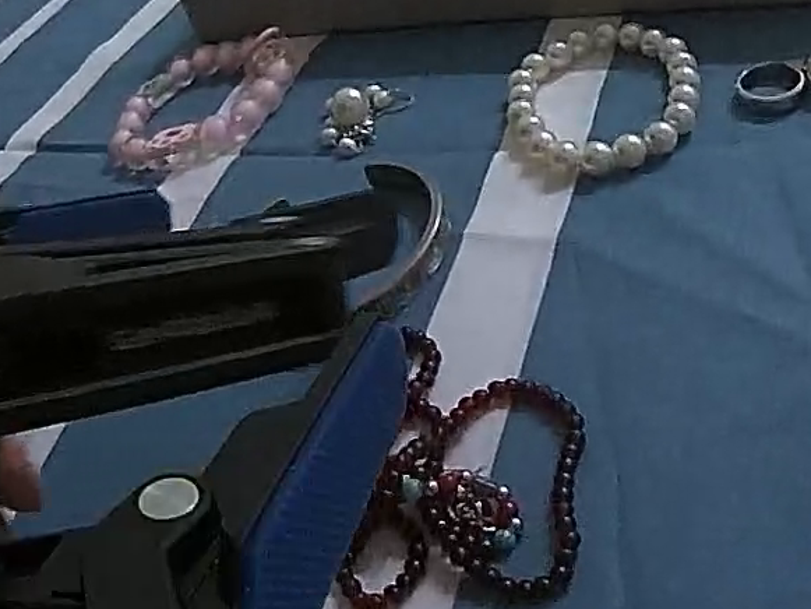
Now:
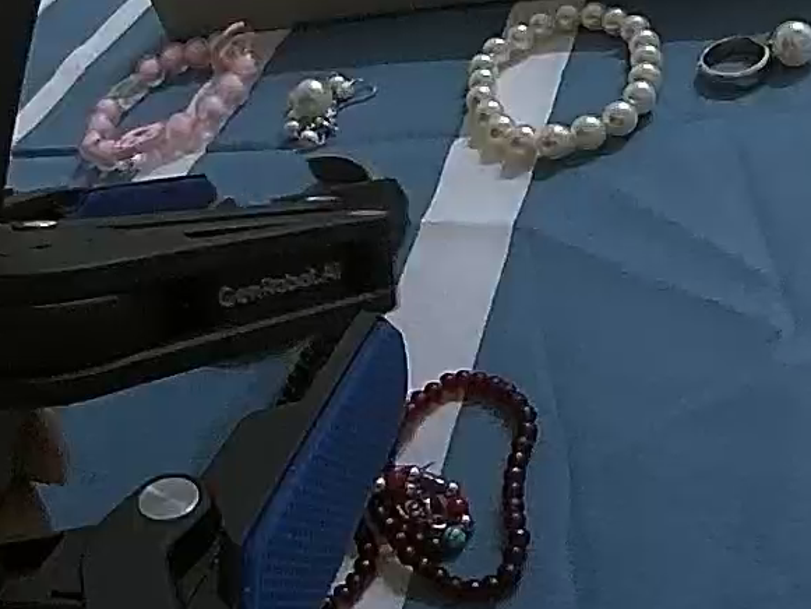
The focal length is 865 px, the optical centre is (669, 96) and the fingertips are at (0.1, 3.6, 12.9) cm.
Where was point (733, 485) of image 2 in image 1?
[776, 493]
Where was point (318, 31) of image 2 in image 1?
[354, 39]
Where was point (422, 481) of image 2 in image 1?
[473, 484]
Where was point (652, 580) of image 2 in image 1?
[699, 582]
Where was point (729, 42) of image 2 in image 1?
[764, 67]
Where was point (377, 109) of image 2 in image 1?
[415, 120]
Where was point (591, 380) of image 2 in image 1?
[635, 390]
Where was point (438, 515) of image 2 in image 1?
[488, 518]
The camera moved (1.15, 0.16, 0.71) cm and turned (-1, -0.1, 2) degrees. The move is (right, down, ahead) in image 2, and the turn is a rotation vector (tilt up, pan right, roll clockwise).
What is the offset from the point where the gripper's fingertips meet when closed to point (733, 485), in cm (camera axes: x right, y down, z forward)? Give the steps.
Match in image 1: (776, 493)
Lens distortion: too large to triangulate
Depth by eye ≈ 14.4 cm
Right of the camera ≈ 1.2 cm
Down from the camera ≈ 7.0 cm
From the fingertips = (right, down, depth) - fingertips = (1.2, 7.0, 14.4) - (0.1, 3.6, 12.9) = (1.1, 3.4, 1.5) cm
Is that point where the fingertips would close? no
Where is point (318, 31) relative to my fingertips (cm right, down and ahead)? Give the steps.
Match in image 1: (354, 39)
Lens distortion: too large to triangulate
Depth by eye ≈ 32.6 cm
Right of the camera ≈ -14.0 cm
Down from the camera ≈ -2.6 cm
From the fingertips = (right, down, depth) - fingertips = (-14.0, -2.6, 32.6) - (0.1, 3.6, 12.9) = (-14.1, -6.2, 19.7) cm
Is that point where the fingertips would close? no
